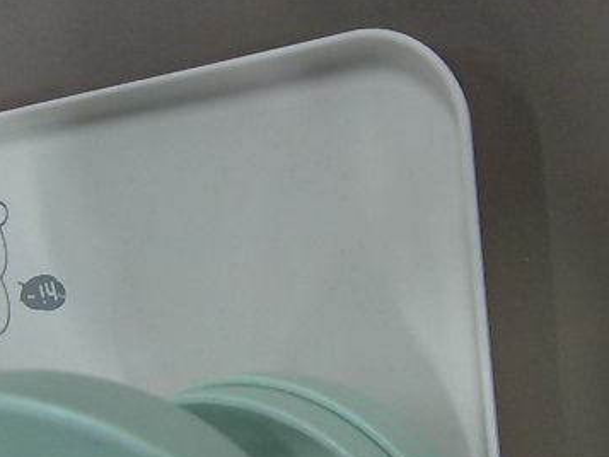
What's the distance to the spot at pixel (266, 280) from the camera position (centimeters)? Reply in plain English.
About 29.4 centimetres from the camera.
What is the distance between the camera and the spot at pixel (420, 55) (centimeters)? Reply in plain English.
I'd say 25.2 centimetres.
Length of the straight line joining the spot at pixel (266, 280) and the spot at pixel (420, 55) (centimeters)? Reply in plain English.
About 9.8 centimetres apart.
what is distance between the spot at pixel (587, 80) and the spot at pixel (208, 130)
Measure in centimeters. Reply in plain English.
About 13.5 centimetres, straight-line.
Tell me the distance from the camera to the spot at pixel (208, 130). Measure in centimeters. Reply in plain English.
The depth is 30.1 centimetres.
